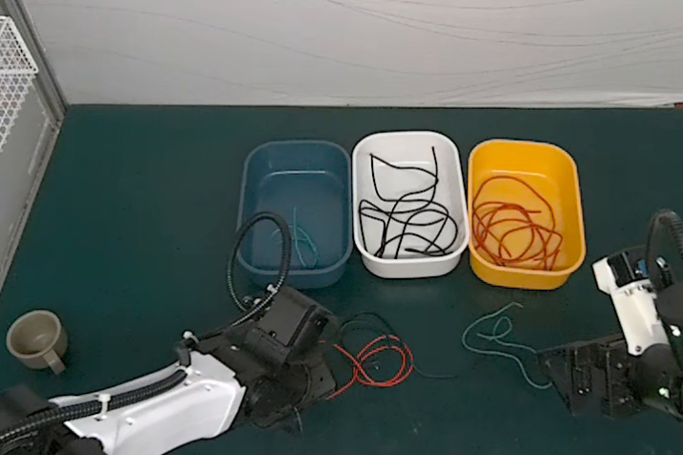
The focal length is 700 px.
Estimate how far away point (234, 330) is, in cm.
71.6
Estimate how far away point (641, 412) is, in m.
0.630
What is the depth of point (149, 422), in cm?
52.1
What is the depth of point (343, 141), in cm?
109.6
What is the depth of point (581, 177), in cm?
105.8
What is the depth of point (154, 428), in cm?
52.0
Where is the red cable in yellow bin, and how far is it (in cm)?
(515, 226), 107.0 cm
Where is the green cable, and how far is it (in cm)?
(507, 357), 93.2 cm
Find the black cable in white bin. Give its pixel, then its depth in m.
(405, 217), 1.069 m
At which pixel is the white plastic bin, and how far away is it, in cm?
(409, 220), 106.9 cm
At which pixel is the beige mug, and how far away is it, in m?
(36, 338), 0.934 m
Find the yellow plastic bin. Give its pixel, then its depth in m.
(526, 199), 1.113 m
